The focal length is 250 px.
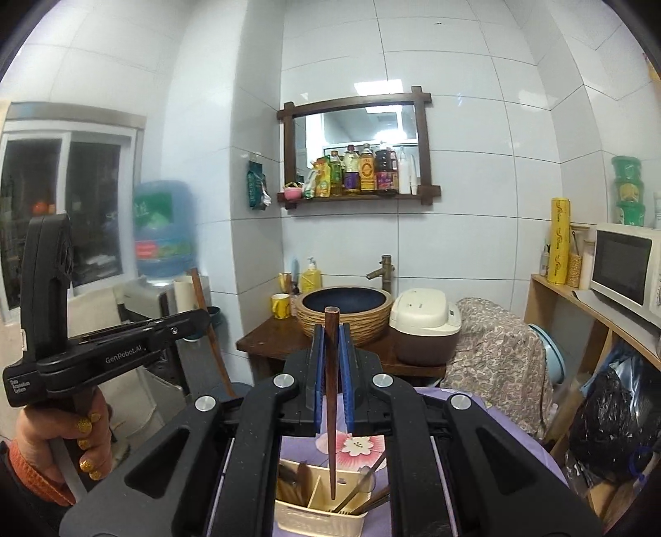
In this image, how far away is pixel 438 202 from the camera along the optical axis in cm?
106.2

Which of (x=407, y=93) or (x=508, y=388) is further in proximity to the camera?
(x=407, y=93)

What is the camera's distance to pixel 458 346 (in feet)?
2.529

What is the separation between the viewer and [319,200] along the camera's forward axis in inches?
44.68

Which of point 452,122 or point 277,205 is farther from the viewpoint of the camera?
point 277,205

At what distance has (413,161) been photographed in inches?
41.28

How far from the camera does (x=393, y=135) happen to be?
106.5 centimetres

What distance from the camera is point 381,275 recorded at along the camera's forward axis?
1119 mm

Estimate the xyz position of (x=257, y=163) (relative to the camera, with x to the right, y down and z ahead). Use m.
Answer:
(-0.328, -0.459, 1.038)

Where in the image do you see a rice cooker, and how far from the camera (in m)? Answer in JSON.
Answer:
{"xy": [426, 326], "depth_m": 0.688}

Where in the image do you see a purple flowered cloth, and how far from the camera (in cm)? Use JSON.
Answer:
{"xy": [518, 431], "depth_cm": 36.0}

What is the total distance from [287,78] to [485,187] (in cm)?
120.7

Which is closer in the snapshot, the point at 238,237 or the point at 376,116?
the point at 238,237

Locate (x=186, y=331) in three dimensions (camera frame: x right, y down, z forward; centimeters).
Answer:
(-11.0, 4.9, 16.7)

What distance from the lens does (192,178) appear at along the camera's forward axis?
3.112 feet

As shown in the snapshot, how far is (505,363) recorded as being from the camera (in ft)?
2.083

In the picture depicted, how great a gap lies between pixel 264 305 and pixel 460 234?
97.6 centimetres

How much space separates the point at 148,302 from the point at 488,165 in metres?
1.554

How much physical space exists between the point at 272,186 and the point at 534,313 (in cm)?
149.0
